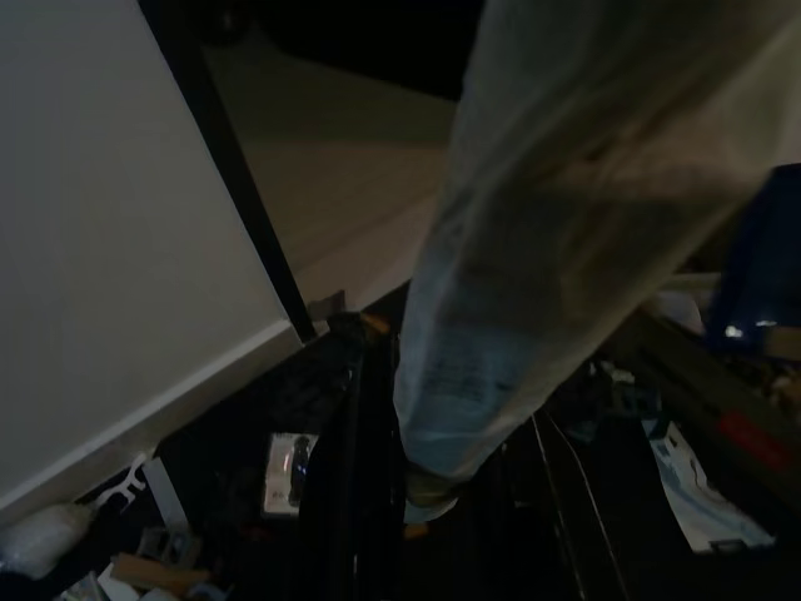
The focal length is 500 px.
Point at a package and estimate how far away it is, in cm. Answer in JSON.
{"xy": [290, 450], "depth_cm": 67.5}
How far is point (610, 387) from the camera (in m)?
0.652
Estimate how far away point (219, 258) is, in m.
0.579
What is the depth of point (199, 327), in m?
0.633
